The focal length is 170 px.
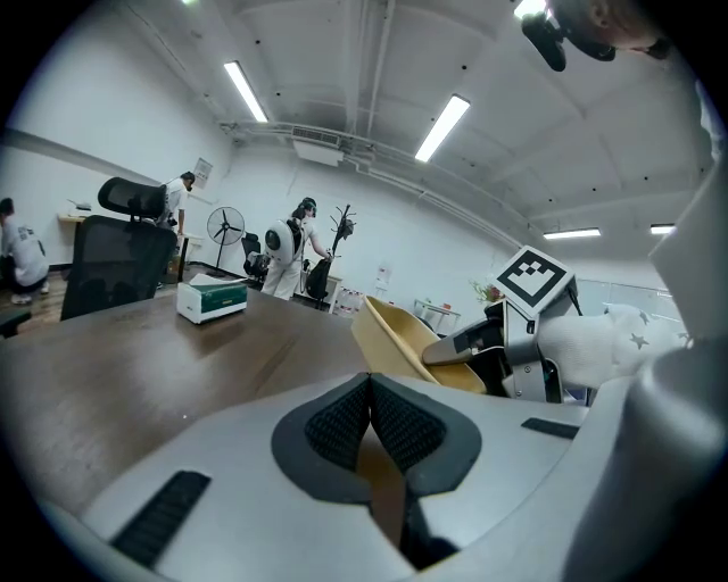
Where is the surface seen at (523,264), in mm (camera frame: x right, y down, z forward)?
(160, -26, 138)

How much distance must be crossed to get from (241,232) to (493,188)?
543.2cm

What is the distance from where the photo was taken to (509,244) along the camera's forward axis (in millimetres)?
3453

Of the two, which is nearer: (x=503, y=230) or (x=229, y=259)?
(x=229, y=259)

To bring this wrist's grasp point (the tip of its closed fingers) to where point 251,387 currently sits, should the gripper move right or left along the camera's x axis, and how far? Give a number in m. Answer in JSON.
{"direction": "left", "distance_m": 0.172}

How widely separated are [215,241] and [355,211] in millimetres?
2870

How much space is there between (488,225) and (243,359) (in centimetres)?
421.6

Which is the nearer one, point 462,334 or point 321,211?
point 462,334

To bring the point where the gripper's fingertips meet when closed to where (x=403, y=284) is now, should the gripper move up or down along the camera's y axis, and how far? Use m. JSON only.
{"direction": "up", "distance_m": 0.154}

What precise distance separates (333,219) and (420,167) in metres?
2.046

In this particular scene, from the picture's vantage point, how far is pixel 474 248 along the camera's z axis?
11.713 ft

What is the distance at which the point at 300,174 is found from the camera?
3071mm

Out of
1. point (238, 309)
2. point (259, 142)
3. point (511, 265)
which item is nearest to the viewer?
point (511, 265)

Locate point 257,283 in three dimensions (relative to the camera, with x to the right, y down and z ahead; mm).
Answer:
(-2063, -116, 2976)

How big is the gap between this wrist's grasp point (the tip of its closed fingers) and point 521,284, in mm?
153

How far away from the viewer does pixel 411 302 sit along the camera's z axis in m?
3.494

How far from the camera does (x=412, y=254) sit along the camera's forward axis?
3430mm

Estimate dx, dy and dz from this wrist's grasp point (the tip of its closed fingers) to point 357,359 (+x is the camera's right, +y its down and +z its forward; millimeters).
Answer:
(-27, 111, 276)

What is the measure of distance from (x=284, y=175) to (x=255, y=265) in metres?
2.033

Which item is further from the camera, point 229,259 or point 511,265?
point 229,259

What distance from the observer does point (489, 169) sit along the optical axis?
2.569 metres

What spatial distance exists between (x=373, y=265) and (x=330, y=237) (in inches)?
40.14

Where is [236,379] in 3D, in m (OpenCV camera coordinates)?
(-0.191, 0.133, 0.202)

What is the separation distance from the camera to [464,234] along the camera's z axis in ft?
11.543

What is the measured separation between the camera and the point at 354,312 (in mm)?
3101

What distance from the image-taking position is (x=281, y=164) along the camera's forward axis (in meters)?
2.988

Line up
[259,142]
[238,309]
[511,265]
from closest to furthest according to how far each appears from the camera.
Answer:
[511,265] → [238,309] → [259,142]
